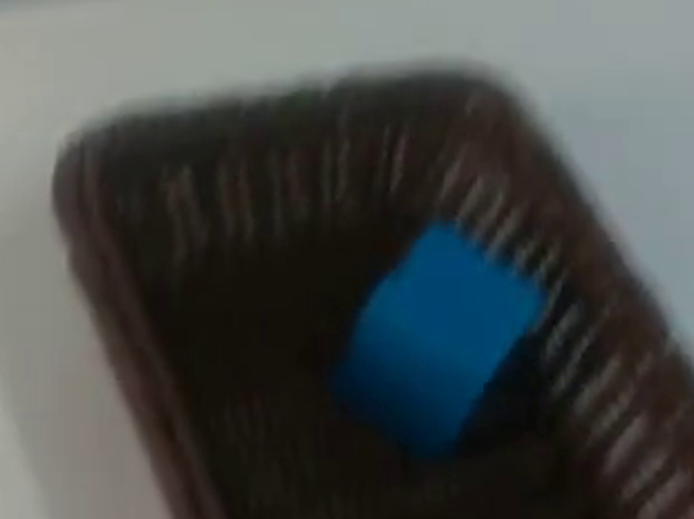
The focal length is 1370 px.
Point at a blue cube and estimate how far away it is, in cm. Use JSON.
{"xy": [435, 336], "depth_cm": 45.7}
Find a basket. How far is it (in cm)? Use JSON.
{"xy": [164, 376], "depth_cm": 42.3}
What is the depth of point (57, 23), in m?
0.60
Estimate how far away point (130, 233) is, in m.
0.49
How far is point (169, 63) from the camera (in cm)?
60.3
